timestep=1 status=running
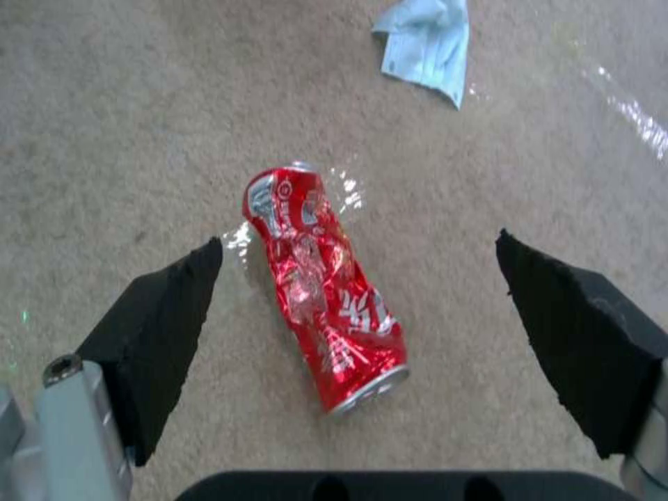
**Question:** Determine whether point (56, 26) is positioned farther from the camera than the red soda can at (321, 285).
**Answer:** Yep

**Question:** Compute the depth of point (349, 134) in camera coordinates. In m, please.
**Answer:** Point (349, 134) sits about 0.312 m away.

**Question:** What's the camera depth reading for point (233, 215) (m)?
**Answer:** Somewhere near 0.259 m.

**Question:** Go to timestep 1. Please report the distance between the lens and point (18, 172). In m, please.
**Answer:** Estimated at 0.241 m.

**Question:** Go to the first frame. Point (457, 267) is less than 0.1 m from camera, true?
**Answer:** Nope

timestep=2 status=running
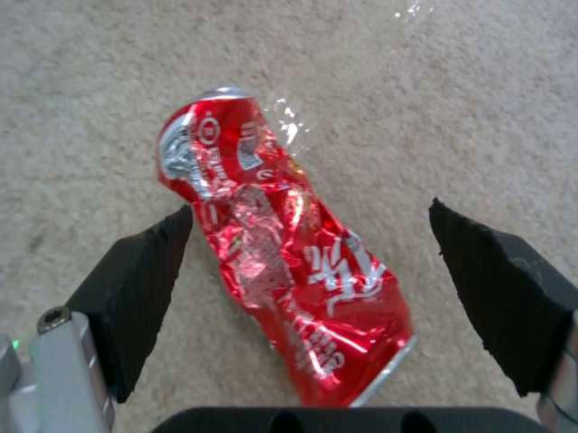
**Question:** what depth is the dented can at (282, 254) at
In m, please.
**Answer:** It's roughly 0.134 m from the lens.

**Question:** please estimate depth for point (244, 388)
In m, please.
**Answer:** Point (244, 388) sits about 0.147 m away.

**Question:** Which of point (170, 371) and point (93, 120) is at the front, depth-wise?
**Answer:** I'd say point (170, 371).

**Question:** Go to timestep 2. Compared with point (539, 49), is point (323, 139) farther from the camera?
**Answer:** Nope

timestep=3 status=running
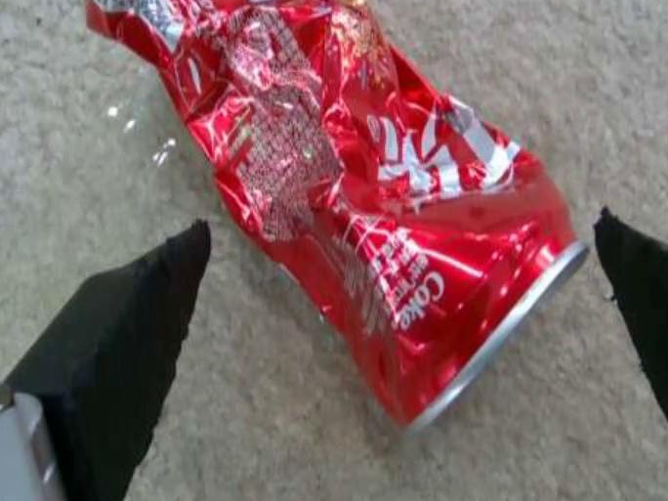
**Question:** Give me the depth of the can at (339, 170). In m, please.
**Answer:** The can at (339, 170) sits about 0.111 m away.

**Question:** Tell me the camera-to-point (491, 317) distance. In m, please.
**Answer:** The camera is 0.097 m from point (491, 317).

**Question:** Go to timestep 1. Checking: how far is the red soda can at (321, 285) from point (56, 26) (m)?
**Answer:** Best guess: 0.292 m.

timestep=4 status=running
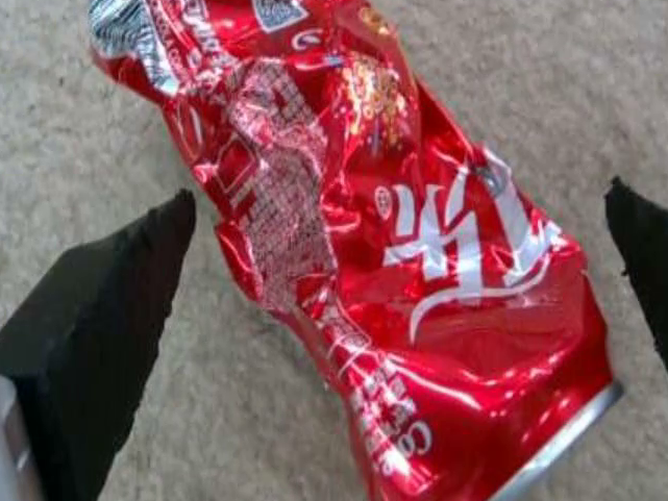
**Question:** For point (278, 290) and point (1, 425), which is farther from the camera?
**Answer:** It's point (278, 290).

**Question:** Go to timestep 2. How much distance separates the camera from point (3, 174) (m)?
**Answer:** The camera is 0.165 m from point (3, 174).

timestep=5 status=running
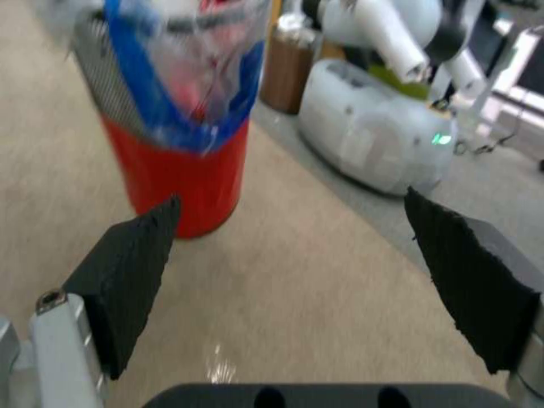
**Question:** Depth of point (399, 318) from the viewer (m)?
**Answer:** Estimated at 0.549 m.

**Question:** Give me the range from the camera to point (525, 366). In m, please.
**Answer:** 0.072 m, roughly.

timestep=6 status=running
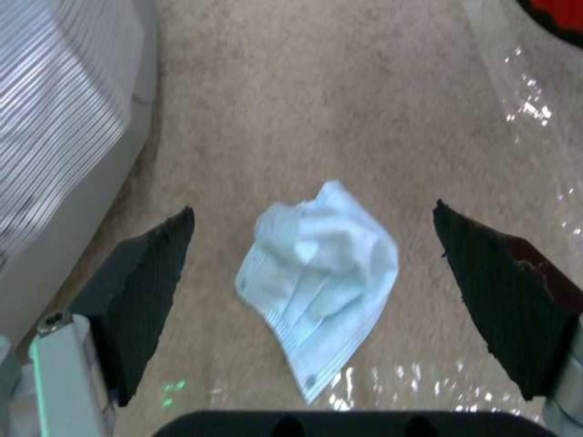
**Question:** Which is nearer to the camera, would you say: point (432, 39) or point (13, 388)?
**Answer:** It's point (13, 388).

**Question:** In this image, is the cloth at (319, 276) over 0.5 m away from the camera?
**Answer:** Nope

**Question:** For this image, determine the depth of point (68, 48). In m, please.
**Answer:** Close to 0.160 m.

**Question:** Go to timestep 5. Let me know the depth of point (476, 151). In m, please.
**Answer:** Depth: 1.632 m.

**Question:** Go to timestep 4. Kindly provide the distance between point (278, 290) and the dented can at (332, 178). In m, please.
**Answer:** Roughly 0.022 m.

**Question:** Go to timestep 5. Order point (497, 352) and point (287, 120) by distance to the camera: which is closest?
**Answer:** Point (497, 352).

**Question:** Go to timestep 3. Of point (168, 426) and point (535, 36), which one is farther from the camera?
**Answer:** Point (535, 36), I'd say.

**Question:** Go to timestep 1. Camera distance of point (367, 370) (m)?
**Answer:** The camera is 0.193 m from point (367, 370).

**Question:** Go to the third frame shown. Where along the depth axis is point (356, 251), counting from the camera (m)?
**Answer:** 0.104 m from the camera.

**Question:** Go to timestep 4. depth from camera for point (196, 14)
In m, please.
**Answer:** I'd estimate 0.114 m.

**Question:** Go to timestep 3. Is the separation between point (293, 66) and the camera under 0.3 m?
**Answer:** Yep

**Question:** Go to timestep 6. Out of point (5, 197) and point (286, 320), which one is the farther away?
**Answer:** Point (286, 320), I'd say.

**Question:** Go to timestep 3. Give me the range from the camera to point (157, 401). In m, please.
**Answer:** Approximately 0.101 m.

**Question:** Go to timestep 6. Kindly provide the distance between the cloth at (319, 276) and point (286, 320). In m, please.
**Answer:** 0.033 m or so.

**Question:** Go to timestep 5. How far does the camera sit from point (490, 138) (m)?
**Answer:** Maybe 1.921 m.

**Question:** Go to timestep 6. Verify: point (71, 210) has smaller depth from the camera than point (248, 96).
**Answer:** Yep

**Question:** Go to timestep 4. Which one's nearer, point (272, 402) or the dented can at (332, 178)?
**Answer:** The dented can at (332, 178) is closest.

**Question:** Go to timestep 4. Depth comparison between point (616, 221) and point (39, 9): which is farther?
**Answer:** Farther: point (39, 9)

